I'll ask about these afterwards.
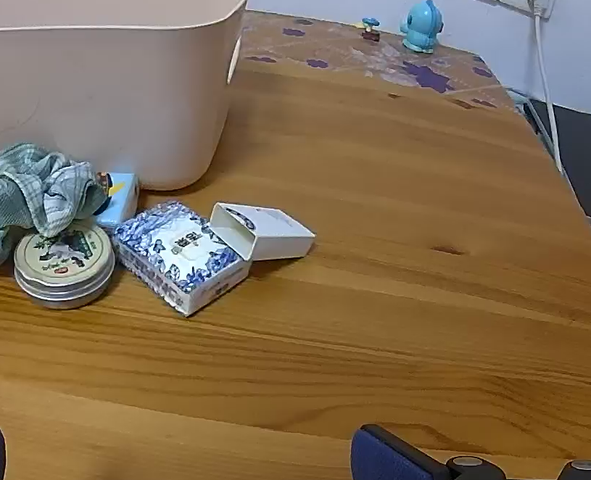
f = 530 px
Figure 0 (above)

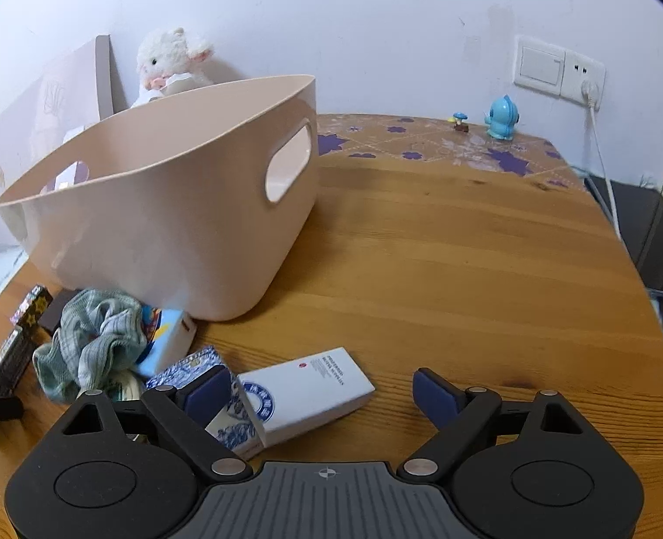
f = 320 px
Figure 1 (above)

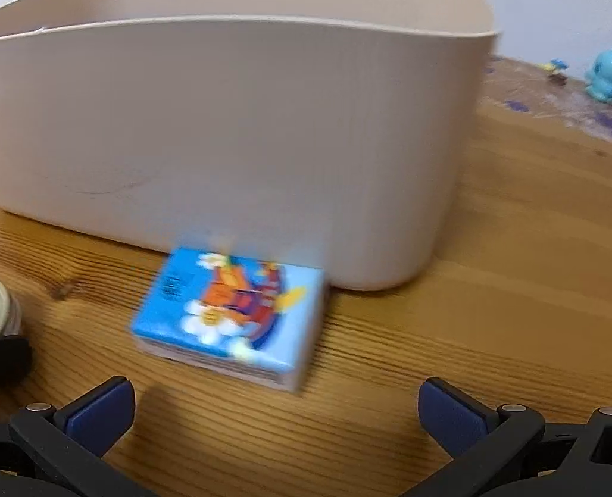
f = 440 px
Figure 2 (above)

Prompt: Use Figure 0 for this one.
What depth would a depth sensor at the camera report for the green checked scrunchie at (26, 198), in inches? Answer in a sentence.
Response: It's 10.2 inches away.

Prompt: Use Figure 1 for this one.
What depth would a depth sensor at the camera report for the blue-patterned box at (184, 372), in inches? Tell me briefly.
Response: Roughly 6.2 inches from the viewpoint.

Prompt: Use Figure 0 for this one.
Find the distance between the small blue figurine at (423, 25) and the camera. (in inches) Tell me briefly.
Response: About 25.9 inches.

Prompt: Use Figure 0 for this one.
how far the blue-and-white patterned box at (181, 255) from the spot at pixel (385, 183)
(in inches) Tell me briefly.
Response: approx 7.4 inches

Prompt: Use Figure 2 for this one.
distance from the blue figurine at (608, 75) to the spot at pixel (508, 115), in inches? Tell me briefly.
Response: Looks like 8.4 inches.

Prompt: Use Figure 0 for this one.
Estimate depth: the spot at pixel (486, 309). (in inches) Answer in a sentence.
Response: That's 12.6 inches.

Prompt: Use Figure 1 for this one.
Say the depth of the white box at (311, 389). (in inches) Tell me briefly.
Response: 5.7 inches or so.

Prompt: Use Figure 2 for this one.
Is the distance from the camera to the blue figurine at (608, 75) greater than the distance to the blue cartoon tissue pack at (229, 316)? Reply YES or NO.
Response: YES.

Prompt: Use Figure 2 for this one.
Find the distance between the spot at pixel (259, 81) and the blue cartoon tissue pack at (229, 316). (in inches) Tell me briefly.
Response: About 3.3 inches.

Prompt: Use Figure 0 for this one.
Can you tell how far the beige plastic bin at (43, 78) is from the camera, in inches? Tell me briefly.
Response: 10.9 inches.

